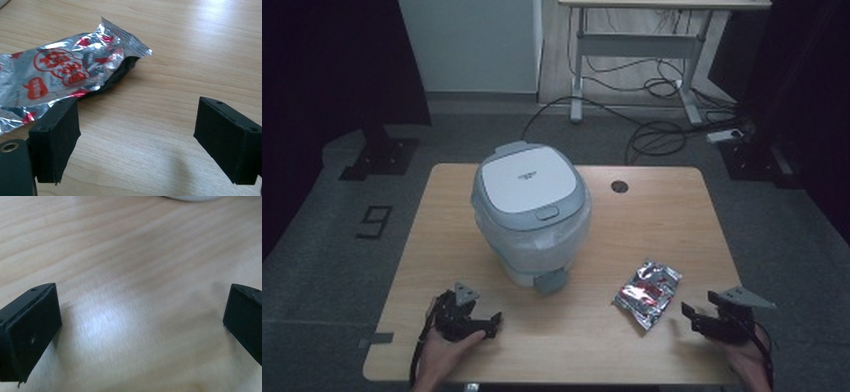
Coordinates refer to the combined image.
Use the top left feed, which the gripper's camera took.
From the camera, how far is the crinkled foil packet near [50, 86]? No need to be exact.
6 inches.

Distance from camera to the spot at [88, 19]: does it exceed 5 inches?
Yes.

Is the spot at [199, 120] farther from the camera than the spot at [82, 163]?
No.

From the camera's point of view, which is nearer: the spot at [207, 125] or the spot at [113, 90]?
The spot at [207, 125].

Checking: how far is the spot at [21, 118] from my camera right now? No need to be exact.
5 inches.

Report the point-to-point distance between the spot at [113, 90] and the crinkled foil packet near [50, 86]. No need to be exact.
2 inches.

